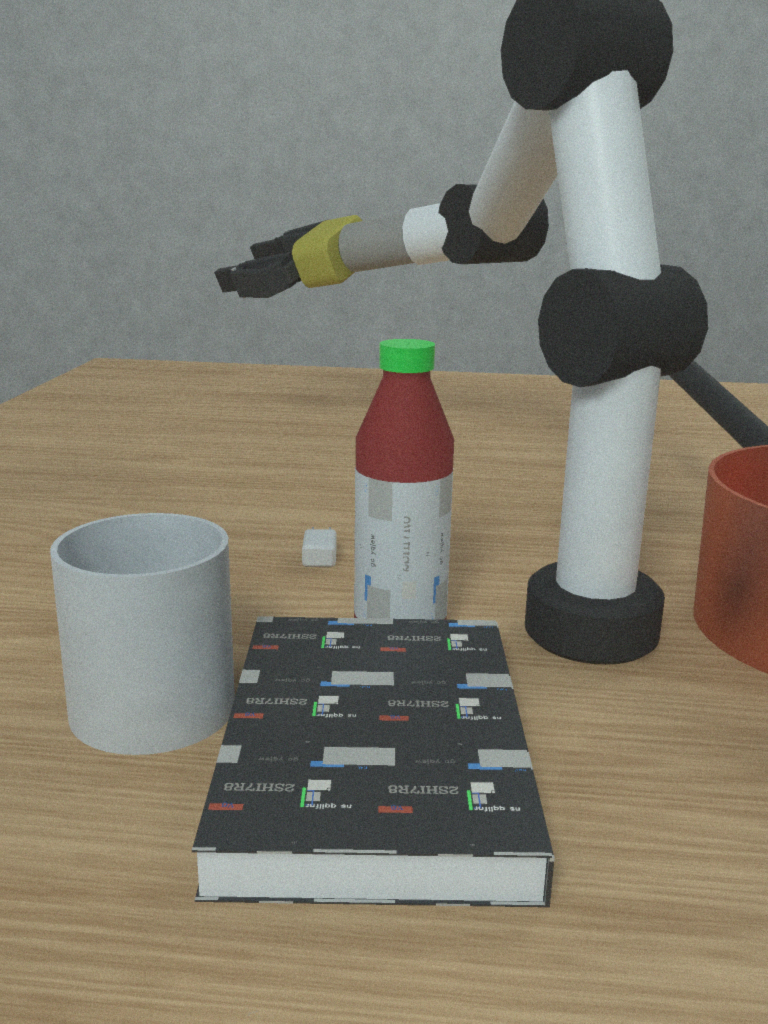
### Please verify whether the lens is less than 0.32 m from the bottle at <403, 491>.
no

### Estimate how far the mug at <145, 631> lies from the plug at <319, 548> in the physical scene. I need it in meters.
0.240 m

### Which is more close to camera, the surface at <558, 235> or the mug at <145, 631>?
the mug at <145, 631>

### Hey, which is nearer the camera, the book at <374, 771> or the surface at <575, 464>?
the book at <374, 771>

